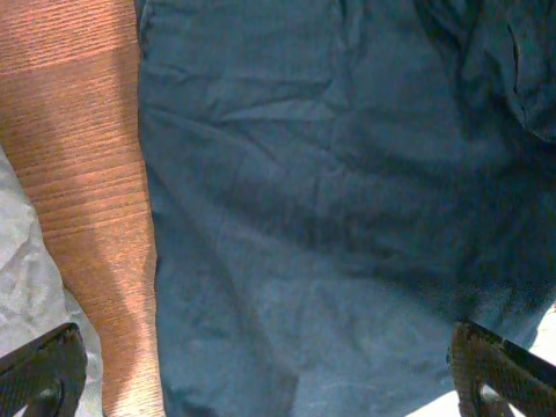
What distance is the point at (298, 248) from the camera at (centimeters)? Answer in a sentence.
The depth of the point at (298, 248) is 24.2 centimeters.
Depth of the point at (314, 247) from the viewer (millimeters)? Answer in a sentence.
The estimated depth of the point at (314, 247) from the camera is 240 millimeters.
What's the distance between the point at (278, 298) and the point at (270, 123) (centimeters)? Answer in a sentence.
As the crow flies, the point at (278, 298) to the point at (270, 123) is 11.3 centimeters.
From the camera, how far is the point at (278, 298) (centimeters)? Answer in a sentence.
In this image, the depth of the point at (278, 298) is roughly 24.1 centimeters.
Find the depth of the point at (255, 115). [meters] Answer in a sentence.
Looking through the camera, the point at (255, 115) is about 0.242 meters away.
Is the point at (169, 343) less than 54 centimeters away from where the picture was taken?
Yep.
